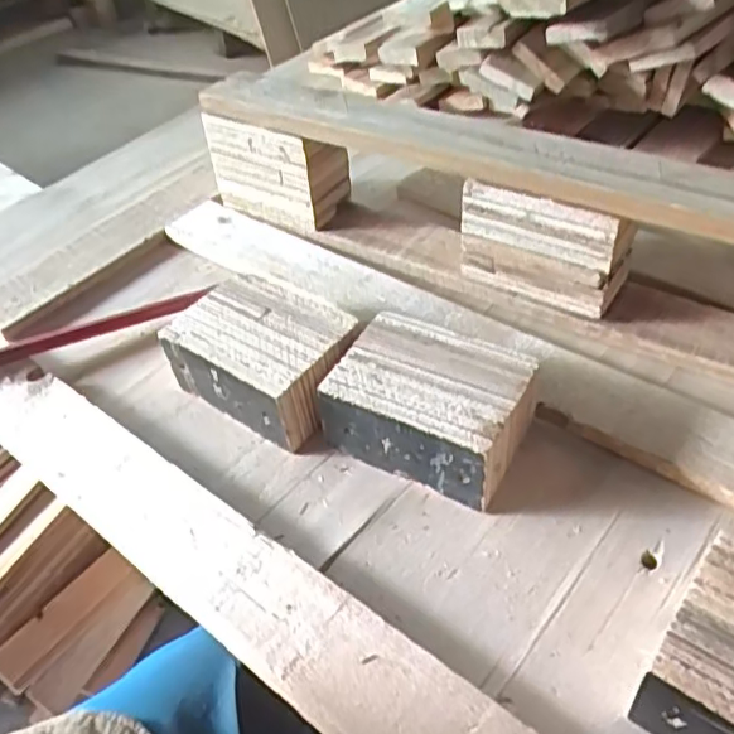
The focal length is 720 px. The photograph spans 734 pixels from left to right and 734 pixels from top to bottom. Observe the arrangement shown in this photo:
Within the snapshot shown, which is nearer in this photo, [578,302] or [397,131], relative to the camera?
[578,302]

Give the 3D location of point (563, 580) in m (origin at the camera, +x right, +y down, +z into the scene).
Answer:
(0.114, 0.124, 0.415)

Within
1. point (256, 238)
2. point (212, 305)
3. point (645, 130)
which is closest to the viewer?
point (212, 305)

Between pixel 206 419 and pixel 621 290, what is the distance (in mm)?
344

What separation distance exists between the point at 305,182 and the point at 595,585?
0.45 meters

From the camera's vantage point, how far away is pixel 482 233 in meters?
0.57

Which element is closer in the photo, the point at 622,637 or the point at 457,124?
the point at 622,637

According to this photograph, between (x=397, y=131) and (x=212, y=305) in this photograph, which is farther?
(x=397, y=131)

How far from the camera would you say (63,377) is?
0.56 m

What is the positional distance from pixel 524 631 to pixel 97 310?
43.9 cm

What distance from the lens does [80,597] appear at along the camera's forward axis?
1.01 m

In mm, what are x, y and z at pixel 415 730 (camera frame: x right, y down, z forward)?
(24, 177, 349)

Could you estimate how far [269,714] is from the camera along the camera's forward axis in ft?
1.61

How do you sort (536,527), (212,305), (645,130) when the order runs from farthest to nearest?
(645,130) → (212,305) → (536,527)

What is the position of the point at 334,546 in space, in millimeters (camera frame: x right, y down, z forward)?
(-20, 111, 442)

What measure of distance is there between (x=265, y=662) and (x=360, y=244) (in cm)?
40.4

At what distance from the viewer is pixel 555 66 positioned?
0.73 meters

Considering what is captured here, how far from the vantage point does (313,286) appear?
1.998 feet

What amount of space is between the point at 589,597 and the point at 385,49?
29.71 inches

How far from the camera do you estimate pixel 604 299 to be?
54.8 centimetres

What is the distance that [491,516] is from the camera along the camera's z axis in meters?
0.45

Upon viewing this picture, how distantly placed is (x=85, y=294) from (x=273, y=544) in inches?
13.76

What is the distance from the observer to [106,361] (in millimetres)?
590
